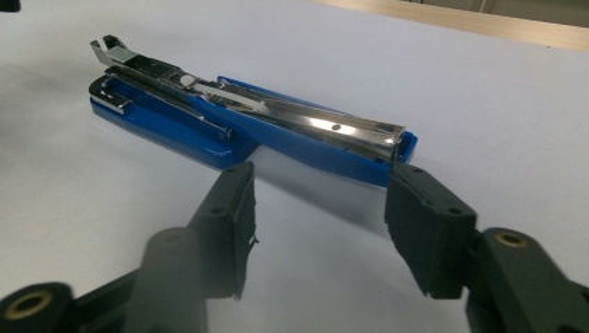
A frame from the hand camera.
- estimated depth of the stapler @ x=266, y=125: 5.5 inches
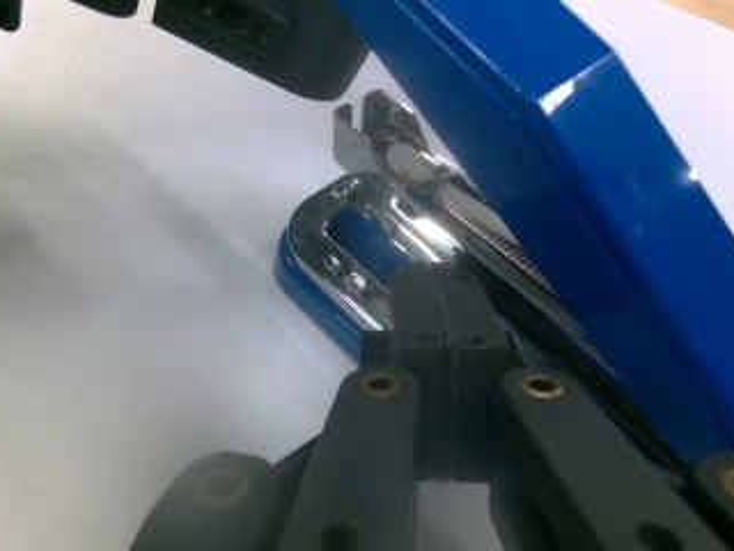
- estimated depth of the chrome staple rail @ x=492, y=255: 3.9 inches
